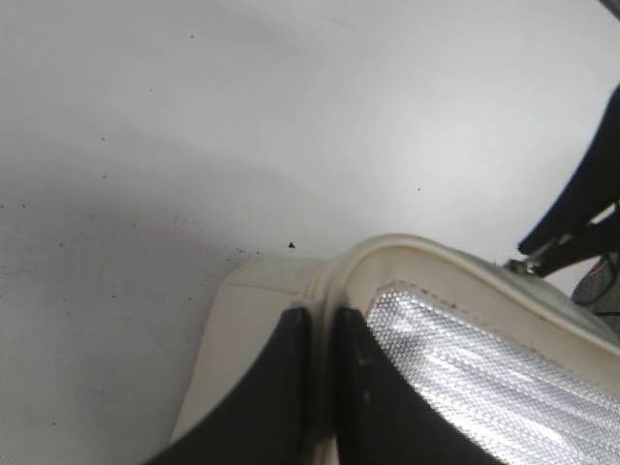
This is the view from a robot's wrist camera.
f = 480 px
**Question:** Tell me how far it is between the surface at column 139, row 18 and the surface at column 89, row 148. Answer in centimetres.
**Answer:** ~7.8 cm

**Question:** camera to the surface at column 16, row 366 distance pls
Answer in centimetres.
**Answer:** ~22.6 cm

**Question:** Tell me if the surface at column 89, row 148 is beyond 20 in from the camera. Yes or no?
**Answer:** No

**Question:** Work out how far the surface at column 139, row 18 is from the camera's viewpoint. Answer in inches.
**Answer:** ~10.3 in

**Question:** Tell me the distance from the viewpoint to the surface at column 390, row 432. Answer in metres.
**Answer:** ~0.069 m

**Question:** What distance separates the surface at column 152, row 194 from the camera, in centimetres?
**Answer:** ~25.3 cm

